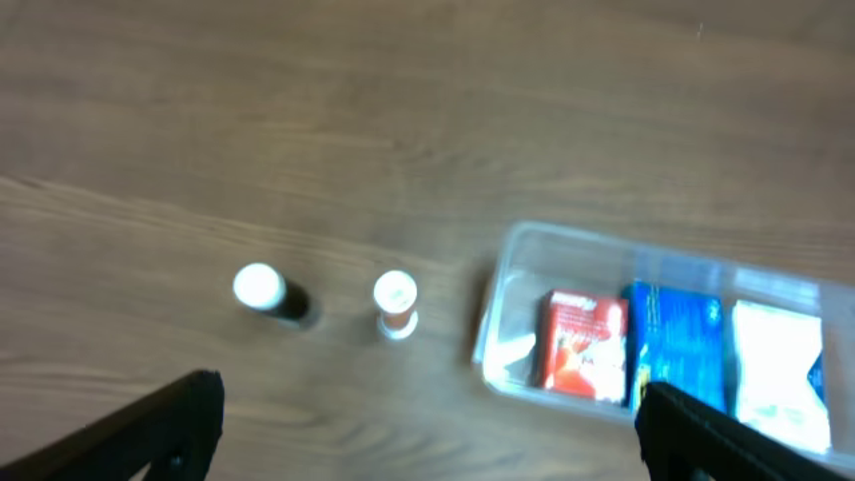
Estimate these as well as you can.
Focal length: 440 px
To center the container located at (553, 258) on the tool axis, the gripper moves 0.126 m to the right and 0.137 m down.
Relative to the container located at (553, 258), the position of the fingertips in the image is lower.
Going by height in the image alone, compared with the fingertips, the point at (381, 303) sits higher.
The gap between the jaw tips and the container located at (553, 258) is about 0.368 m.
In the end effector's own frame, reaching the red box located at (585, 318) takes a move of 0.140 m to the right, 0.161 m down and 0.248 m forward.
